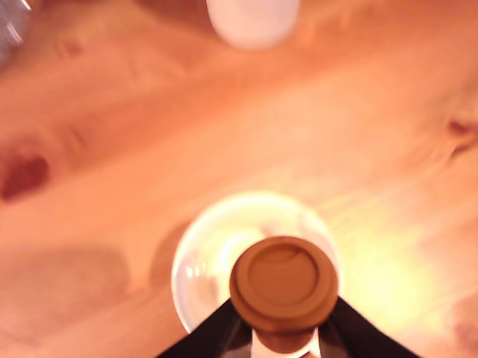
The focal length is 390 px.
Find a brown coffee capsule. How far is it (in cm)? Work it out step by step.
Position in the image: (284, 284)
Opposite edges: (245, 249), (320, 324)
Apparent span = sqrt((320 - 245)^2 + (324 - 249)^2) = 106 px
True span: about 2.6 cm
Distance from the camera = focal length * true span / apparent span = 390 * 2.6 / 106 = 9.6 cm
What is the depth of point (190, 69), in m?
0.284
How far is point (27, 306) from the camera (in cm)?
25.1
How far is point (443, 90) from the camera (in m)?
0.286
